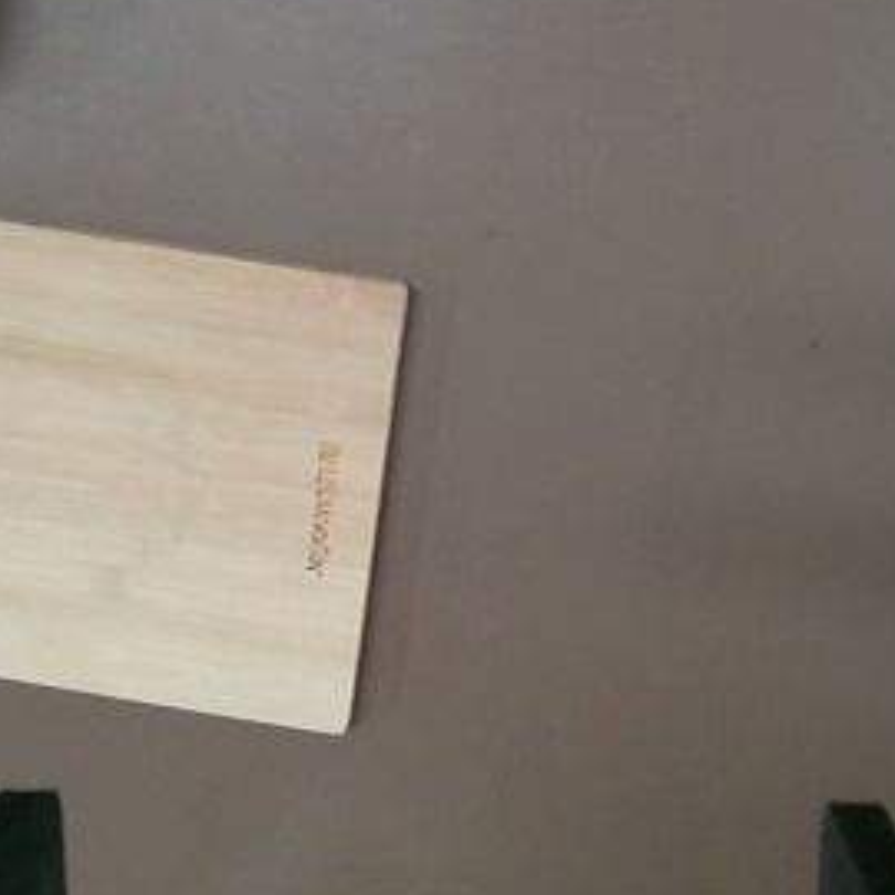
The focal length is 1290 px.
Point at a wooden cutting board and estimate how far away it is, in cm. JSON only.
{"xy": [127, 432], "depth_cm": 64.2}
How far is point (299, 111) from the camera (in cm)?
61.9
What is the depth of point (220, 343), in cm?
63.1
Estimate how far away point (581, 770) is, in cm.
68.1
